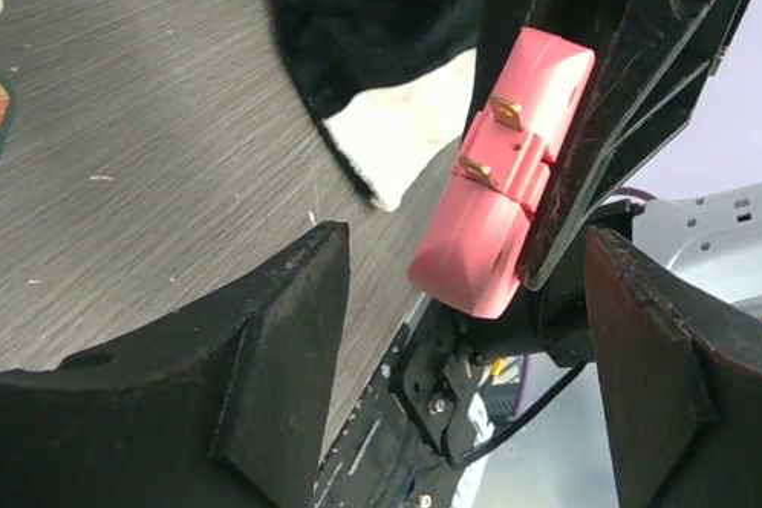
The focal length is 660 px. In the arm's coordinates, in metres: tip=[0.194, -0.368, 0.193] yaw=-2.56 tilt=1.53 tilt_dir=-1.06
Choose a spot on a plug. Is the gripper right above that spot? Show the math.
Plug: pixel (507, 176)
Spot straight below the gripper: (464, 237)
Offset right in the image ≈ -0.014 m (measured parallel to the ground, though from here the point appears right of the landing spot)
Offset up in the image ≈ 0.003 m
Image right, in the arm's axes = (cos(yaw), sin(yaw)) = (cos(-2.56), sin(-2.56)) = (-0.836, -0.549)
Image up, in the arm's axes = (-sin(yaw), cos(yaw)) = (0.549, -0.836)
Move = offset right × image right + offset up × image up = -0.014 × (-0.836, -0.549) + 0.003 × (0.549, -0.836) = (0.013, 0.005) m
Target = tip + move = (0.194, -0.368) + (0.013, 0.005) = (0.207, -0.363) m
Length of the move = √(0.013² + 0.005²) = 0.014 m
Lined up (within 0.02 m)? 0.014 < 0.02, so yes
